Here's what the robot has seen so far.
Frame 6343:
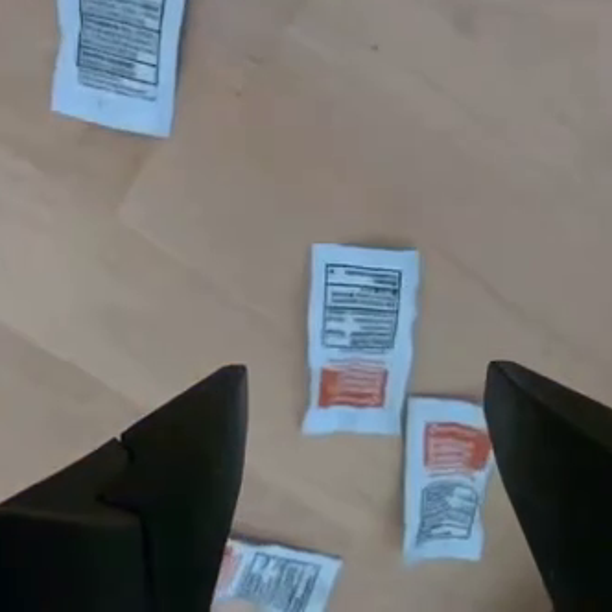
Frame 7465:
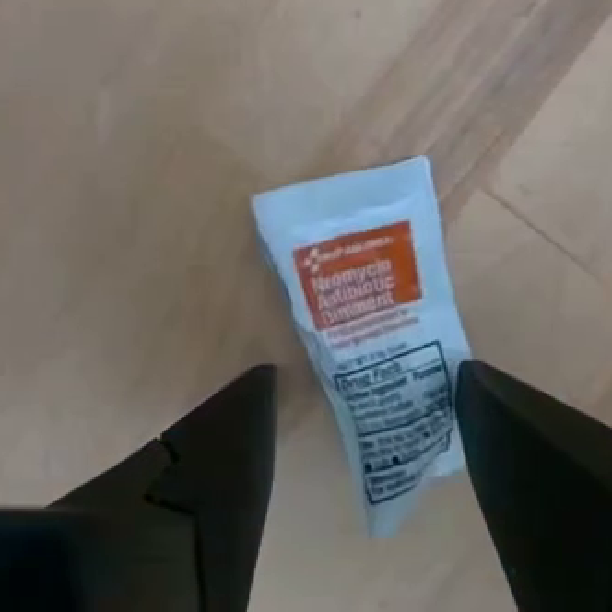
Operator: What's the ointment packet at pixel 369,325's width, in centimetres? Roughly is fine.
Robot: 3 cm
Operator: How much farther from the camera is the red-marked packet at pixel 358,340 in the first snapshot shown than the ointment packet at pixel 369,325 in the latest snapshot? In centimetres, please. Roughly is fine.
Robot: 7 cm
